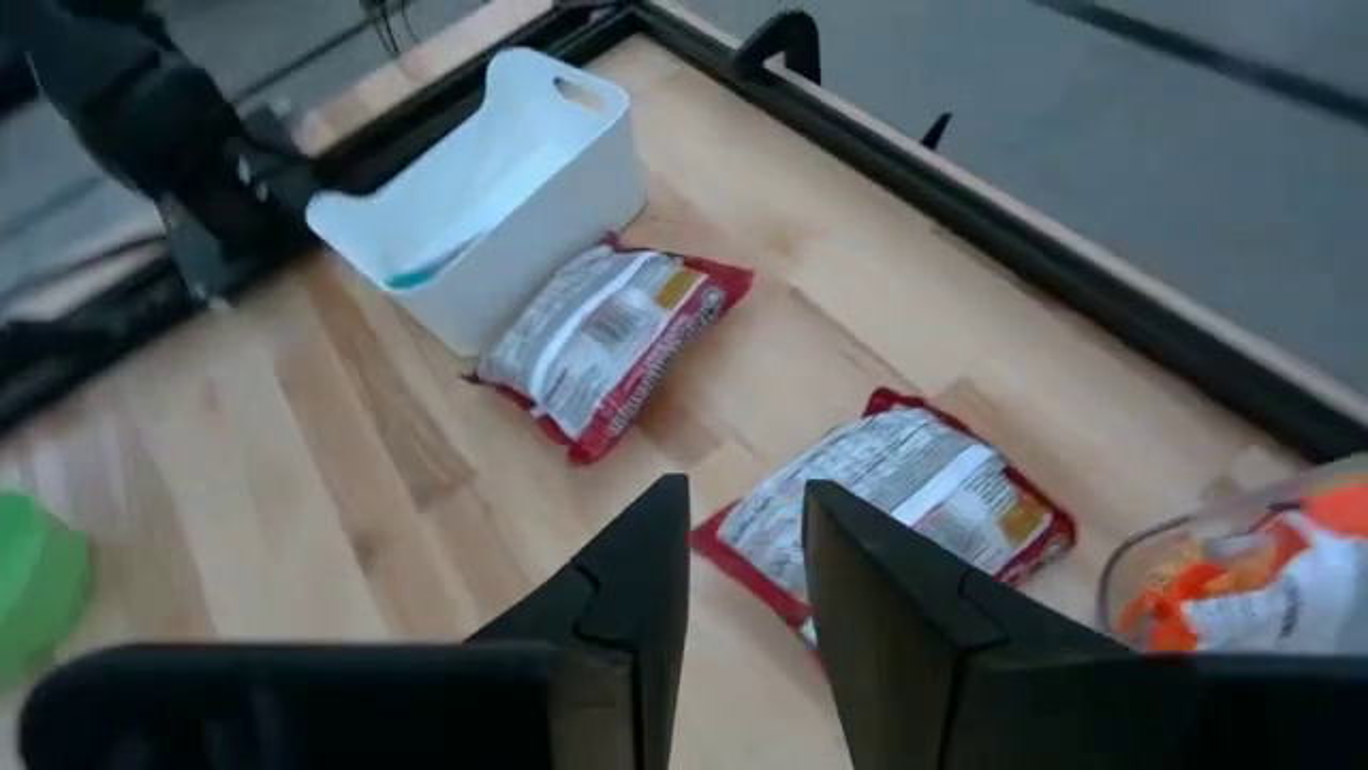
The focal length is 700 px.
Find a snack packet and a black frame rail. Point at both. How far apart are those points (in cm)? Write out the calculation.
Snack packet: at (578, 362), depth ≈ 38.9 cm
Black frame rail: at (1065, 270), depth ≈ 38.5 cm
Difference across the image ≈ 27.7 cm
Depth difference = 38.9 - 38.5 = 0.4 cm
Straight-line distance = √(difference across the image² + depth difference²) = √(27.7² + 0.4²) = 27.7 cm
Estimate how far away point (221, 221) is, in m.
0.518
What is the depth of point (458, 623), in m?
0.367
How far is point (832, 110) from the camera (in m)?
0.494
